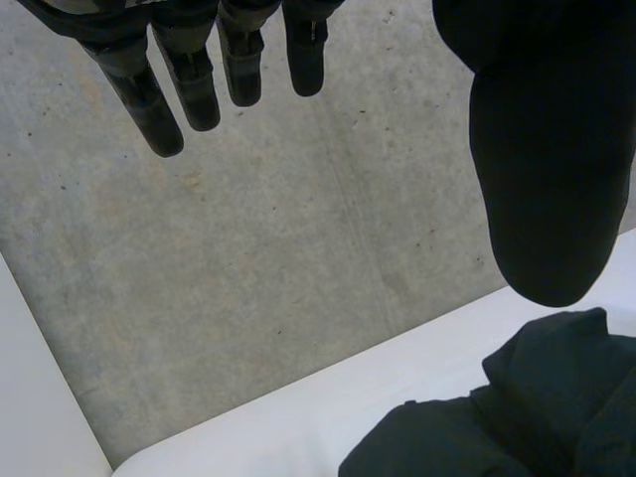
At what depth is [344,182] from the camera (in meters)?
0.716

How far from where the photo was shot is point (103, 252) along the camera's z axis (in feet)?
2.113

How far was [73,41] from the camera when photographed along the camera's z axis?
0.598m

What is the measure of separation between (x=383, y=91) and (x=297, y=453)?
0.617 metres

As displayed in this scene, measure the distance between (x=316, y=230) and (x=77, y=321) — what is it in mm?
434

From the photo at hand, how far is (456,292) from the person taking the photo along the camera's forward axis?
2.579 ft

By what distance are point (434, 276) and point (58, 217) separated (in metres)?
0.675

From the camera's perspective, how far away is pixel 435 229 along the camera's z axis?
2.499 feet

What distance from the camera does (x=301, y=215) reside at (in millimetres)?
706

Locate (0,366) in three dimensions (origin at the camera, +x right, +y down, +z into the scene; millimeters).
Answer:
(-433, 170, 527)

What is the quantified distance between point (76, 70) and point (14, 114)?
0.378 feet

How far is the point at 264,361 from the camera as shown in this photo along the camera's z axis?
72.1cm

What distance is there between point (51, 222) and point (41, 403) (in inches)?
10.92

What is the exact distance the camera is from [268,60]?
2.181 feet

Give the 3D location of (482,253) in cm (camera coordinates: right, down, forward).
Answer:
(33.1, 2.5, 78.8)

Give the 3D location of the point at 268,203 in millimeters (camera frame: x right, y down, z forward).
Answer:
(-89, -68, 692)

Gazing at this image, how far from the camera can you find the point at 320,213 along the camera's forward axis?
28.06 inches

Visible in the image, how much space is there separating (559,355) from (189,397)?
1.973ft
